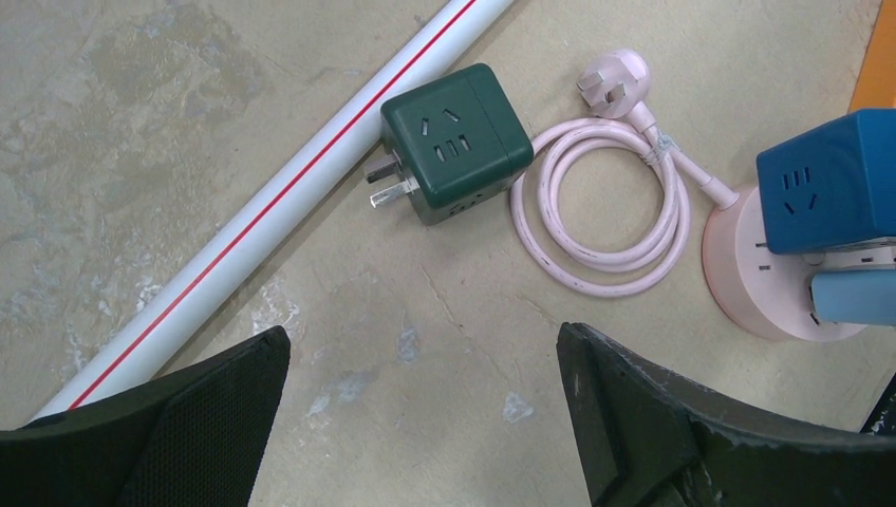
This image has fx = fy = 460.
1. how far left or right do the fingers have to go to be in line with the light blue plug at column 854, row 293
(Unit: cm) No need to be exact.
20 cm to the right
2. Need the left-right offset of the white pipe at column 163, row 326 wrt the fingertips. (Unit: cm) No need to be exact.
13 cm to the left
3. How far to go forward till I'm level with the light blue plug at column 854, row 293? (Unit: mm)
52 mm
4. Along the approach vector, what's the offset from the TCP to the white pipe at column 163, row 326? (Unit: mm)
36 mm
